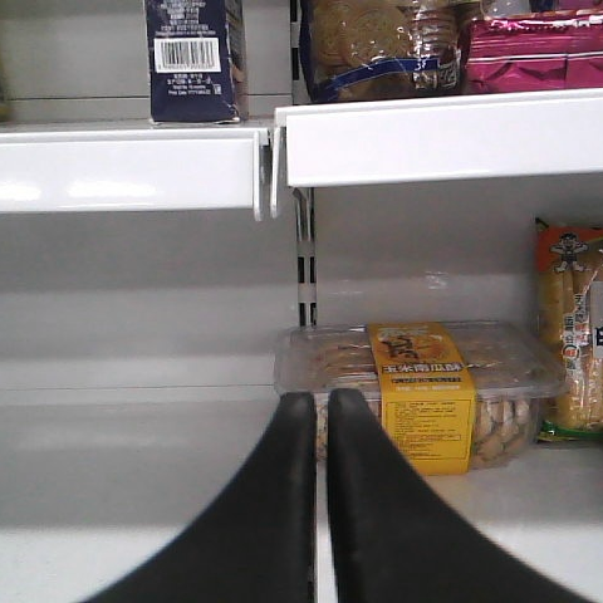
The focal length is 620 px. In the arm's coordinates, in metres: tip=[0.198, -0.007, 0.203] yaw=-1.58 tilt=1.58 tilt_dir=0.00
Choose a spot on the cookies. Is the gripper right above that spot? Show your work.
Cookies: pixel (196, 55)
Going straight down, the gripper lands: below the picture
Gap right in the picture ≈ -0.055 m
Gap up in the picture ≈ 0.222 m
Picture right, in the arm's axes = (cos(yaw), sin(yaw)) = (cos(-1.58), sin(-1.58)) = (-0.009, -1.000)
Picture up, in the arm's axes = (-sin(yaw), cos(yaw)) = (1.000, -0.009)
Move = gap right × picture right + gap up × picture up = -0.055 × (-0.009, -1.000) + 0.222 × (1.000, -0.009) = (0.222, 0.053) m
Target = tip + move = (0.198, -0.007) + (0.222, 0.053) = (0.420, 0.046) m
Length of the move = √(0.222² + 0.053²) = 0.228 m
Lined up (within 0.02 m)? 0.228 ≥ 0.02, so no
